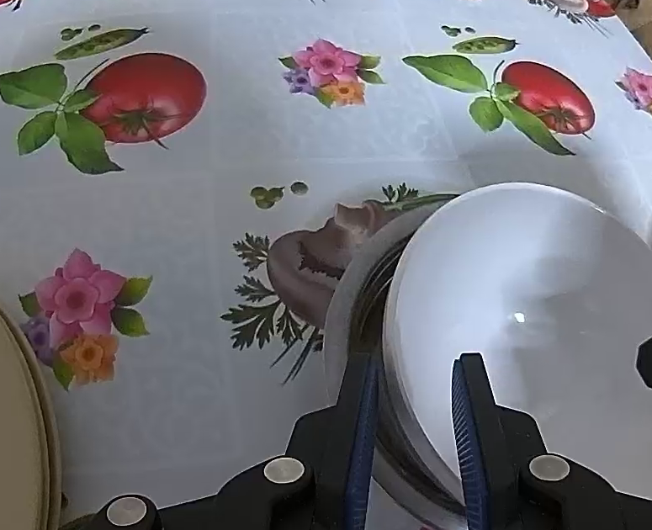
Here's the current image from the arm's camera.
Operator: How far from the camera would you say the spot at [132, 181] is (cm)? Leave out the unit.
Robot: 22.3
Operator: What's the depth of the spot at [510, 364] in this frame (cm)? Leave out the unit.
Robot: 16.5
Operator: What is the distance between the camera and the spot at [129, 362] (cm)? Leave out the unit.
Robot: 18.6
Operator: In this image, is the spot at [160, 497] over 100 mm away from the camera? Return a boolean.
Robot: True
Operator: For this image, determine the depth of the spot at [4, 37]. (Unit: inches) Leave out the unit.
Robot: 10.1
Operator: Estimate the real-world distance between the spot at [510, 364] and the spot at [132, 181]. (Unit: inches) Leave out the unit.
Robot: 6.9
